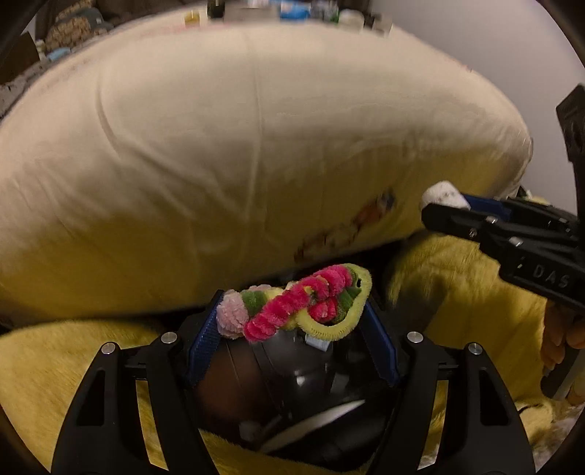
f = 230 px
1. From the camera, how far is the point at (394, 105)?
approximately 5.1 in
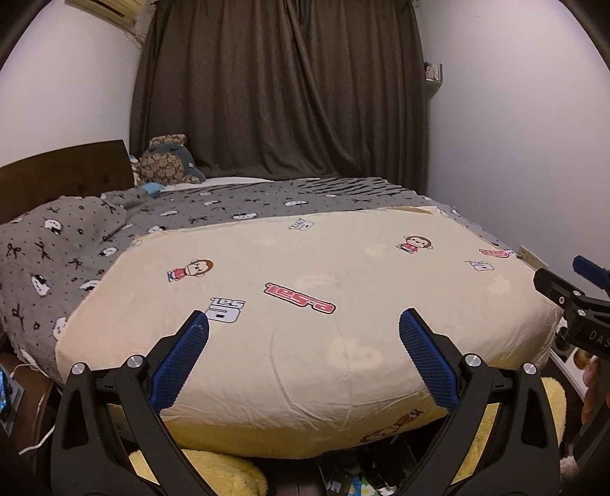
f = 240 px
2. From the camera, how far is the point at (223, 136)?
approximately 63.3 in
